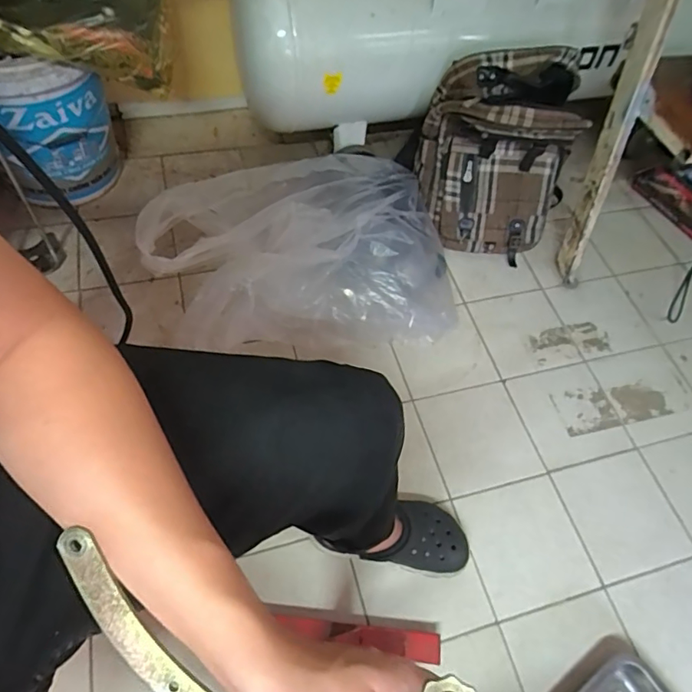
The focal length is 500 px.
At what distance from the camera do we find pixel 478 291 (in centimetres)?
110.0

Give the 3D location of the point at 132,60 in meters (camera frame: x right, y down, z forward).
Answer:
(-0.362, -0.483, 0.851)

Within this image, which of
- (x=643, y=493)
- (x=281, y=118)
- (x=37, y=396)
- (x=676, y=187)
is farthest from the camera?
(x=676, y=187)

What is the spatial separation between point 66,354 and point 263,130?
3.841 feet

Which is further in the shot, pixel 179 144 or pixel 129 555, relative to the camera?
pixel 179 144

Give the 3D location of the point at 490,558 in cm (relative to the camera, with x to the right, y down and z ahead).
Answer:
(23.6, 34.7, 81.6)

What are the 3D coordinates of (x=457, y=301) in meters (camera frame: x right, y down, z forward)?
(0.242, -0.097, 1.089)

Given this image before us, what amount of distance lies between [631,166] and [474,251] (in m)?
0.565

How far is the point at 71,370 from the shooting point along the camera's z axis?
27.5 cm

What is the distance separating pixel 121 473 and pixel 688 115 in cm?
99.6

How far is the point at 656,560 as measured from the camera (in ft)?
2.718

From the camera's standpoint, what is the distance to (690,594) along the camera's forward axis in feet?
2.641

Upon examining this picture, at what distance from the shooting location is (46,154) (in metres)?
0.991

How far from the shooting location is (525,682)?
72.6 centimetres

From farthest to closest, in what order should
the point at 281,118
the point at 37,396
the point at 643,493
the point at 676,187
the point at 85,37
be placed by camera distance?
the point at 676,187
the point at 281,118
the point at 643,493
the point at 85,37
the point at 37,396

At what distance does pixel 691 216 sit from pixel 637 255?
174mm

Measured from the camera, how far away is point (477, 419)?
95.9 centimetres

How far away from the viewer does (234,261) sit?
766 millimetres

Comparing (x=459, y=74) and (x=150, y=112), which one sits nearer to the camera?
(x=459, y=74)

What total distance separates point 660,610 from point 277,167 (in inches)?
39.13

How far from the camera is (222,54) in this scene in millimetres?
1153

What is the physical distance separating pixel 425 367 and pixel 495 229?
0.357 m

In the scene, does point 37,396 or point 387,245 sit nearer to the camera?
point 37,396
